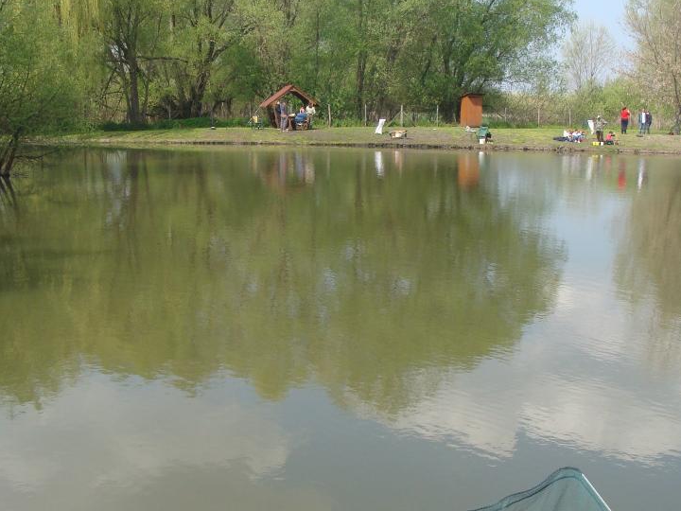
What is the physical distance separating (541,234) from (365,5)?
113 ft

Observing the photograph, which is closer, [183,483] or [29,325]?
[183,483]

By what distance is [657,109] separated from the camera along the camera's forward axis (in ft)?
156

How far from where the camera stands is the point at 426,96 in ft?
162

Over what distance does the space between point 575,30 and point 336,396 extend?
62.6 m

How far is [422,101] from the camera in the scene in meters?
49.7

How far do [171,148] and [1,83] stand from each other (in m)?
17.4

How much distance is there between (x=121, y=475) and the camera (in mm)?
5579

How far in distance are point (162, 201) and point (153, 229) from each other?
3978 millimetres

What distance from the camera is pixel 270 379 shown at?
24.4 feet

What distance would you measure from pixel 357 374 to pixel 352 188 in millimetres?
14503

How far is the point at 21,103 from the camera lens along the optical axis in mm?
21055

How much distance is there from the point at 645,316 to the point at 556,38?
44.0 metres

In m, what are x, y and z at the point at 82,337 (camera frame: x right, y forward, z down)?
(-2.77, 8.62, 0.88)

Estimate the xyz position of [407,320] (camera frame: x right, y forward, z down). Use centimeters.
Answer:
(77, 936, 75)

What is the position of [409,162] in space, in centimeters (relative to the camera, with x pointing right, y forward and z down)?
(269, 3153, -367)

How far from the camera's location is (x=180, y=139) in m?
41.4

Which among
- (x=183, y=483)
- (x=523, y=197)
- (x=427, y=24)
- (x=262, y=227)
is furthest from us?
(x=427, y=24)

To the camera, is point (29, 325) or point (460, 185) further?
point (460, 185)

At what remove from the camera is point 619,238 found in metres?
14.9

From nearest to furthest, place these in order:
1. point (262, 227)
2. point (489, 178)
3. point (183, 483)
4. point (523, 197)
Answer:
point (183, 483), point (262, 227), point (523, 197), point (489, 178)

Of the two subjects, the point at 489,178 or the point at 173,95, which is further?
the point at 173,95

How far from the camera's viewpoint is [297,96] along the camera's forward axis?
45.5 metres
